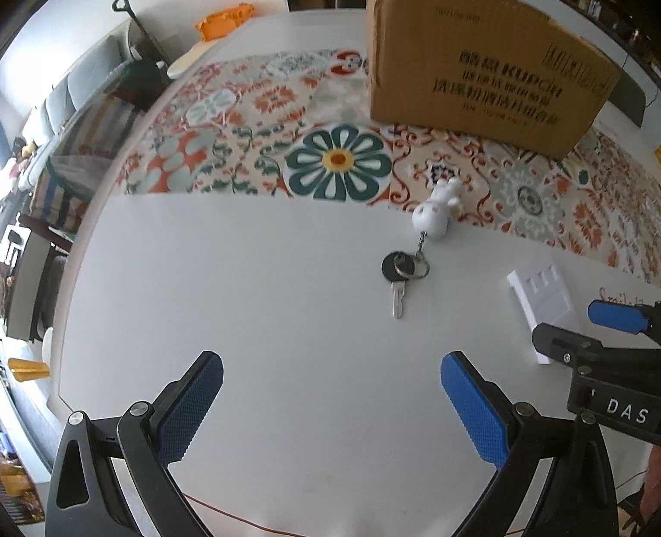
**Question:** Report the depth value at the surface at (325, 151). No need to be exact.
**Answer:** about 22 centimeters

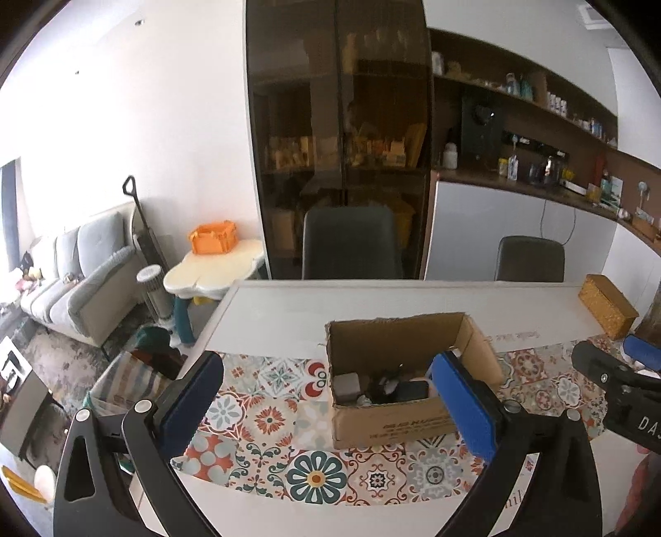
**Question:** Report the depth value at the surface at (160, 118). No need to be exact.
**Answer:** about 124 centimeters

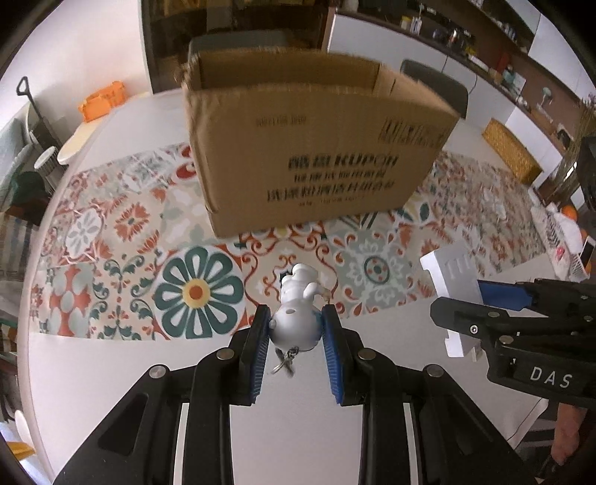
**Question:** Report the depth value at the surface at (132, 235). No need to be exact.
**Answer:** about 22 centimeters

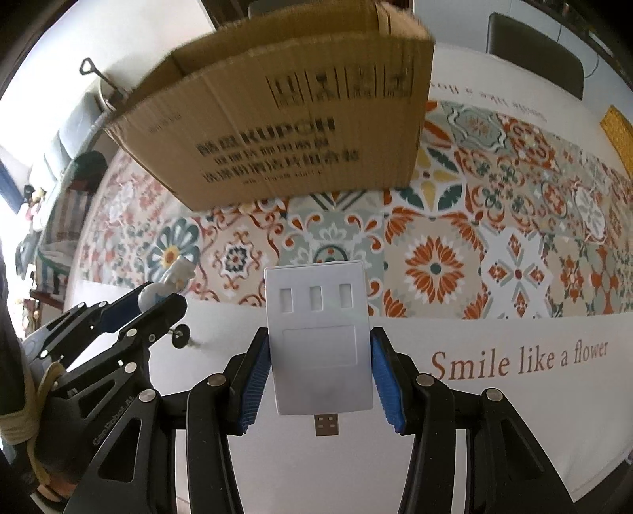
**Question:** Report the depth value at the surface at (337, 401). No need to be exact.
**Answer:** about 10 centimeters

